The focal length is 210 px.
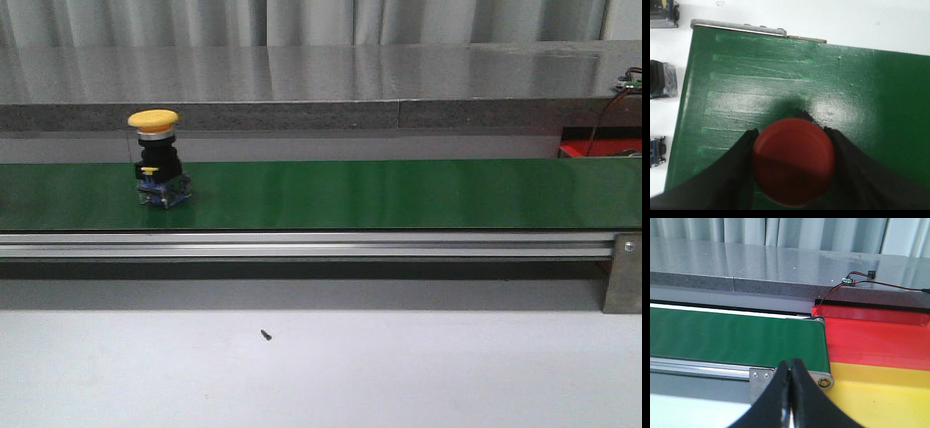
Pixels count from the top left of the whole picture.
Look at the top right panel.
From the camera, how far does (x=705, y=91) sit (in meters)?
0.171

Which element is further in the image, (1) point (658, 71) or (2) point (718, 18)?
(2) point (718, 18)

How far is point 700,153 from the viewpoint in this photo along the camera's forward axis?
0.549ft

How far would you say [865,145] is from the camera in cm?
16.5

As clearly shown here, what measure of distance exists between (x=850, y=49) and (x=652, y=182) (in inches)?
9.62

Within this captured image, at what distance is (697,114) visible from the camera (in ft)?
0.557

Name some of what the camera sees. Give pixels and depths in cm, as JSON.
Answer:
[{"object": "round red button cap", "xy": [794, 161], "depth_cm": 9.6}]

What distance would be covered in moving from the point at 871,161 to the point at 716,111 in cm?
12.5

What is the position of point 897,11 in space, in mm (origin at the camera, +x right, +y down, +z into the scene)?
(121, -95, 245)

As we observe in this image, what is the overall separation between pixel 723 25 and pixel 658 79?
92 millimetres

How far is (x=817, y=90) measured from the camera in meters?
0.169

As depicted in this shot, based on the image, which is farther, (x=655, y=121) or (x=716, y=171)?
(x=655, y=121)

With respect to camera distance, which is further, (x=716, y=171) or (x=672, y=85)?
(x=672, y=85)

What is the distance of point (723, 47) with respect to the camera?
17.3cm

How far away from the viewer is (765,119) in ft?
0.552

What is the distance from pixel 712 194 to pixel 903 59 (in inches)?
6.48

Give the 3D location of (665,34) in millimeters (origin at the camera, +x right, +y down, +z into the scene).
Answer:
(-143, -69, 247)

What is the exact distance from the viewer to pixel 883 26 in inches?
9.59
